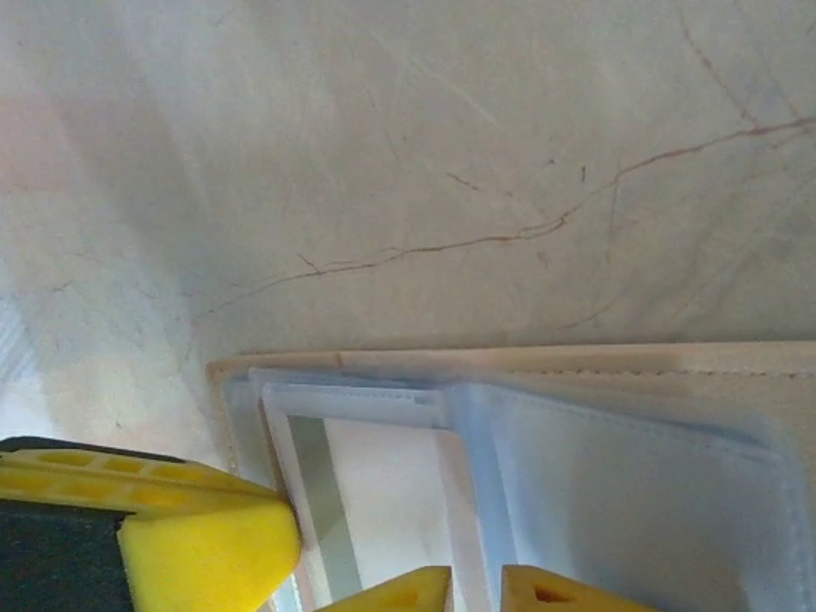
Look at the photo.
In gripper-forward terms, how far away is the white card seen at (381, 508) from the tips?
3.1 cm.
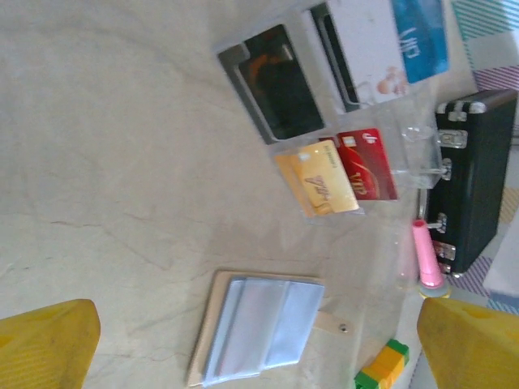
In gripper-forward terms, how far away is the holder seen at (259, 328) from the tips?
15.2 cm.
